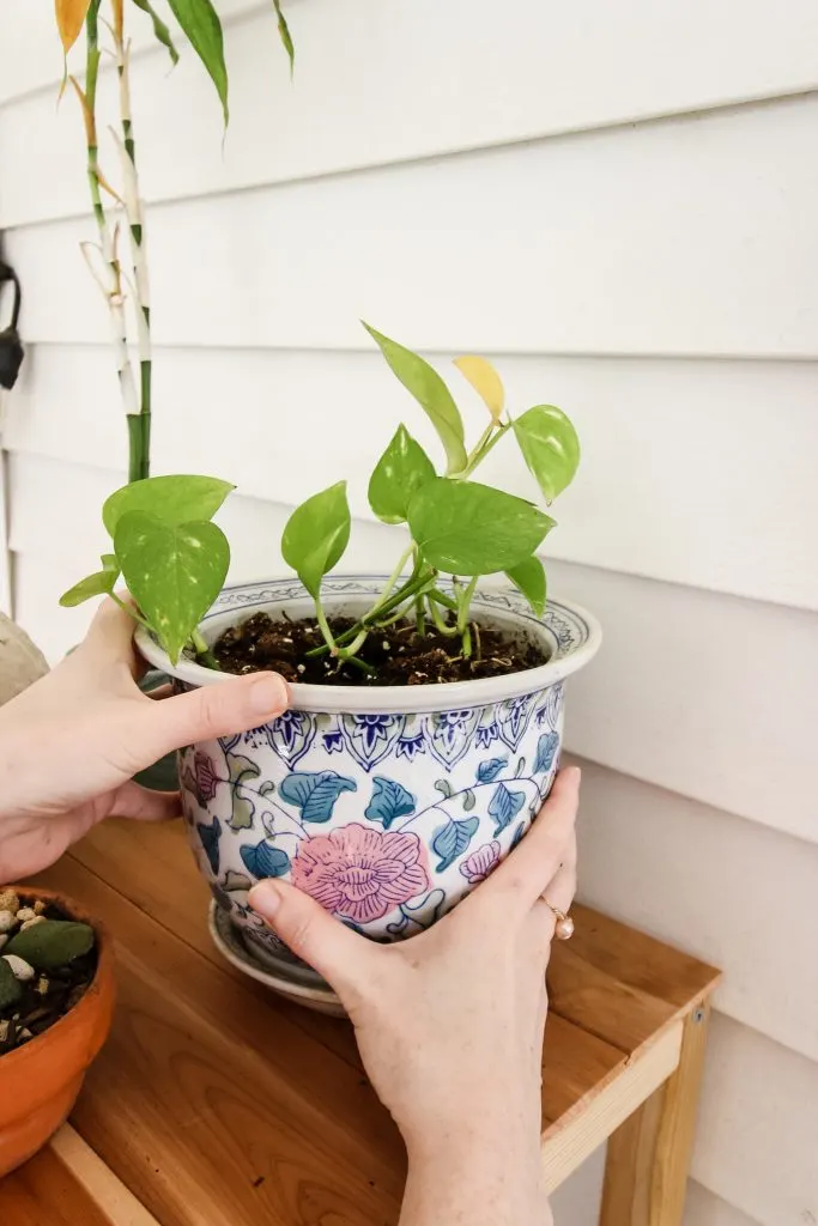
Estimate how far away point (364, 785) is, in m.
0.559
